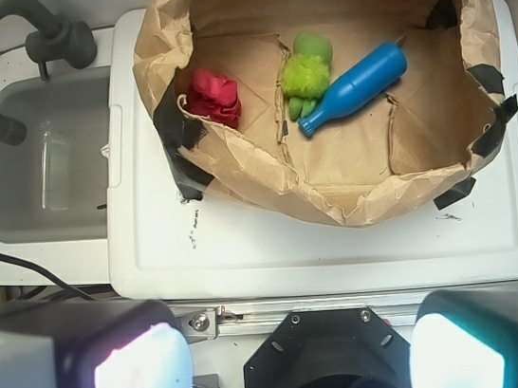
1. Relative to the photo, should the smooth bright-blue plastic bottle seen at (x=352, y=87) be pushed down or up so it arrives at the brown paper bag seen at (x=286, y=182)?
Down.
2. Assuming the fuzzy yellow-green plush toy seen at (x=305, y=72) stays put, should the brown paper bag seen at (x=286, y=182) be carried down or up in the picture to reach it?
Up.
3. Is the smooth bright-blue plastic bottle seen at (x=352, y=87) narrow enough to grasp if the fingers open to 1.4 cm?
No.
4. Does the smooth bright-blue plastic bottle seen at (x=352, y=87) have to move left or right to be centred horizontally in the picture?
Left.
